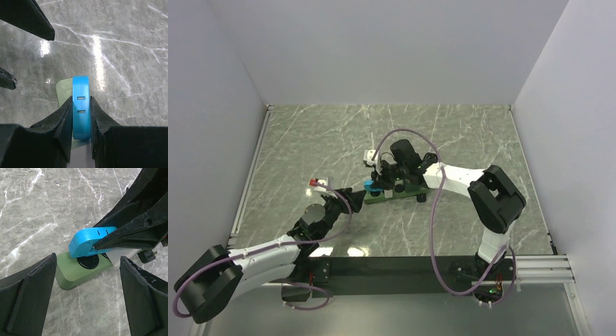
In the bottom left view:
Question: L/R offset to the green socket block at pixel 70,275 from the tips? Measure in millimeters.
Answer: Roughly 26 millimeters to the left for the green socket block at pixel 70,275.

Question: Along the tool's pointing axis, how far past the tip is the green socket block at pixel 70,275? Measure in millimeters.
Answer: It's 18 millimeters.

